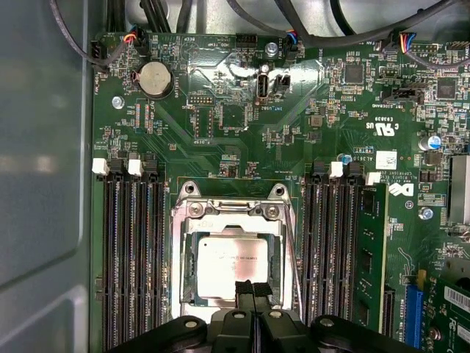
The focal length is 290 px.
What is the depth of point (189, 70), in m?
0.180
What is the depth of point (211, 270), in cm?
17.5
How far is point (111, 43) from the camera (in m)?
0.180
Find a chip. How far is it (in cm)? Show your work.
Location: (353, 71)
Edges: (353, 65), (353, 83)
Apparent size = 83 - 65 = 18 px
Physical size ≈ 1.1 cm
Depth = focal length × physical size / apparent size = 290 × 1.1 / 18 = 17.7 cm
